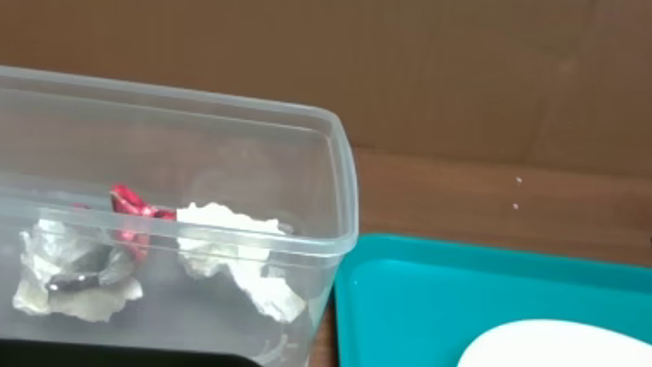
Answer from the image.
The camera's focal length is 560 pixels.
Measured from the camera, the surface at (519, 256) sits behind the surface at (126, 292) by 19.2 cm.
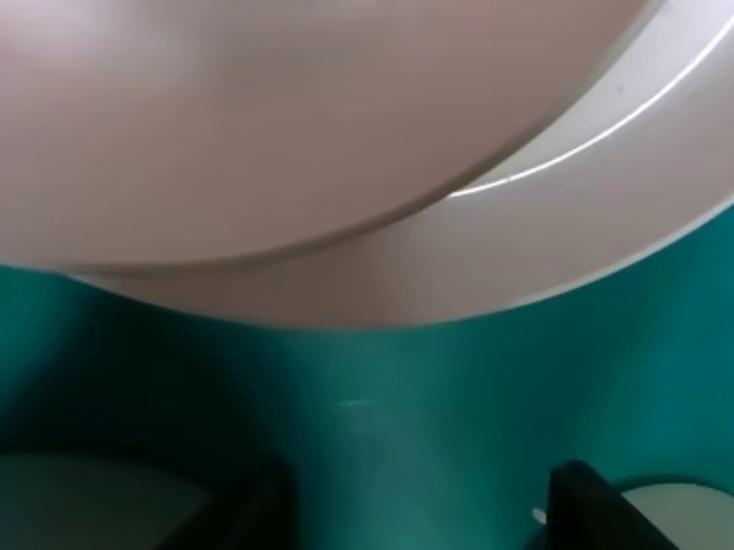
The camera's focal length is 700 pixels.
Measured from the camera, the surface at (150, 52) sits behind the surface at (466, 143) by 2.9 cm.
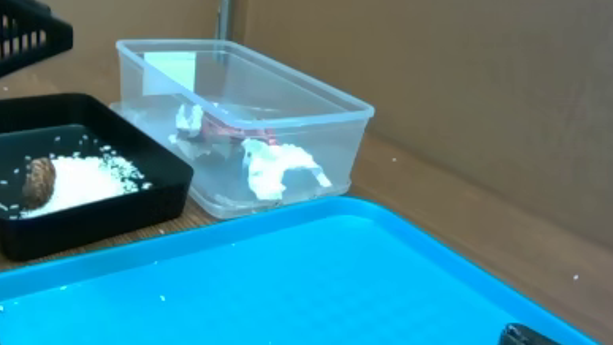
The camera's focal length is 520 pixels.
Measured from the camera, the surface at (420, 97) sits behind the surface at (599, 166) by 15.0 cm.
